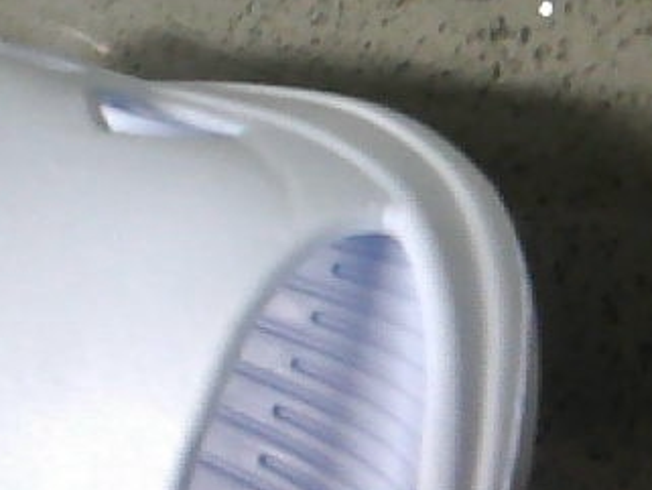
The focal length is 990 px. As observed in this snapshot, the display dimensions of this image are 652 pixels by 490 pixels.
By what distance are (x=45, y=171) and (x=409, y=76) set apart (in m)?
0.106

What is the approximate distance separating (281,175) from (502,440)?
0.172 ft

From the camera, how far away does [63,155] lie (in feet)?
0.504

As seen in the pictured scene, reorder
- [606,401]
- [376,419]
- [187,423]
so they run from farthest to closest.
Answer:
[606,401], [376,419], [187,423]

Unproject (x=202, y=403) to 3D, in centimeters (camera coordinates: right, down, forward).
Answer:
(-1.6, 2.0, 12.7)

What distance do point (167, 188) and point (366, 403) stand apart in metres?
0.043

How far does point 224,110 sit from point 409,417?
0.058 m

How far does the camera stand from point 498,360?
4.54 inches

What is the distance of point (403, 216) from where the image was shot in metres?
0.130

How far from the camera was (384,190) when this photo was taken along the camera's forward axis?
0.443 ft

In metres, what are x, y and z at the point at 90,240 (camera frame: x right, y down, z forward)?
(-0.032, 0.000, 0.143)

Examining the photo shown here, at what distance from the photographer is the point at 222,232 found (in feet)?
0.451

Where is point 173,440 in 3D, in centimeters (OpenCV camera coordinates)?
(-1.9, 2.5, 12.7)

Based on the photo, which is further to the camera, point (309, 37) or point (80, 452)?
point (309, 37)

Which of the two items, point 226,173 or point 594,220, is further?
point 594,220

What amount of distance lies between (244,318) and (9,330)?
35 millimetres

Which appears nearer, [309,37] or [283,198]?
[283,198]

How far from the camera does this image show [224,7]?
0.308 meters

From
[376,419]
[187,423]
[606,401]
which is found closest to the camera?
[187,423]

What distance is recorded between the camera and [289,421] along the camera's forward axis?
6.19 inches

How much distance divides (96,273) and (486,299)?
55 mm

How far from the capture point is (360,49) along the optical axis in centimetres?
25.1

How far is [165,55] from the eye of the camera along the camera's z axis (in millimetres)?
330
